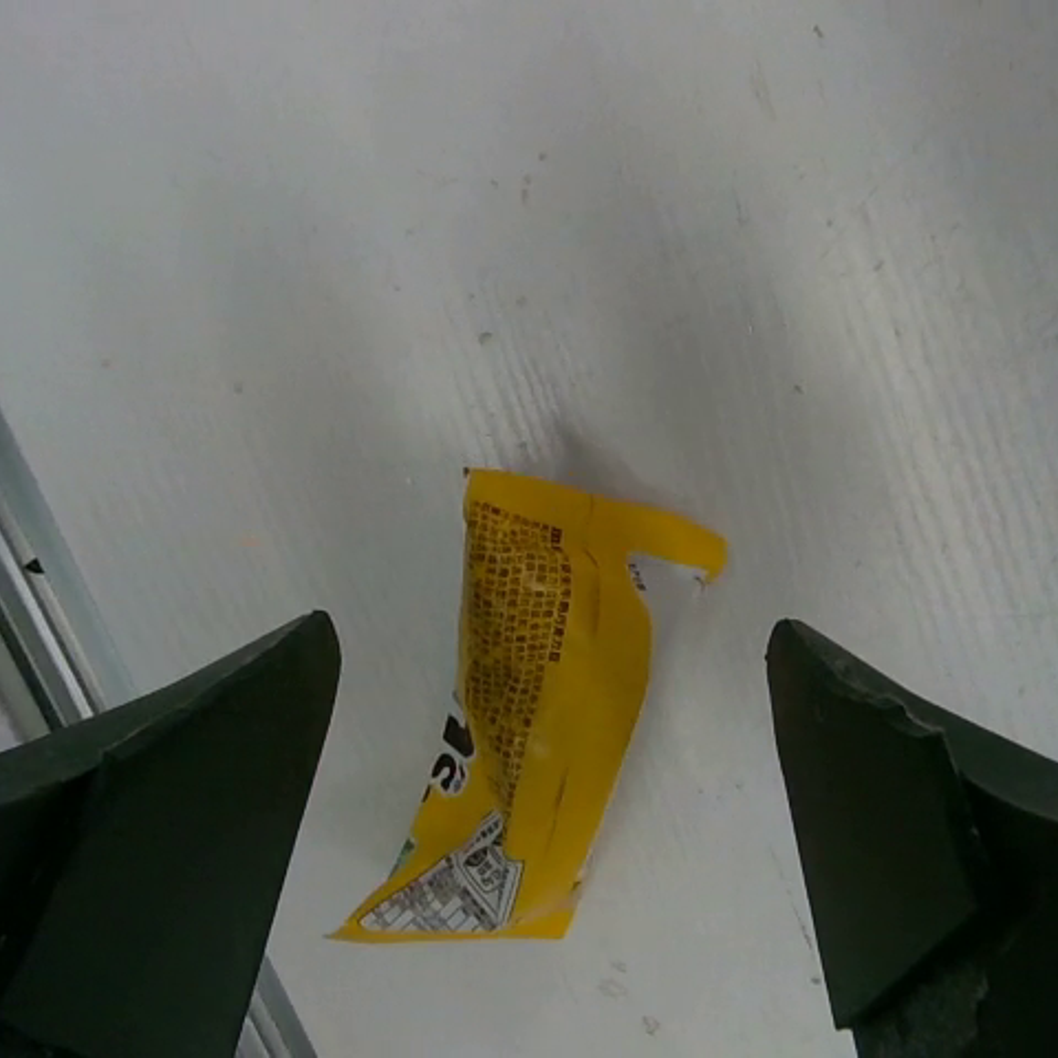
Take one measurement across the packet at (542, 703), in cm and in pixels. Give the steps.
Real span ≈ 10.0 cm
Edge pixels: (474, 937), (602, 499)
Apparent span = √((602 - 474)² + (937 - 499)²) = 456 px
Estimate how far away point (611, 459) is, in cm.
20.1
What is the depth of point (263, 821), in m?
0.117
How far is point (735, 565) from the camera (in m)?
0.202
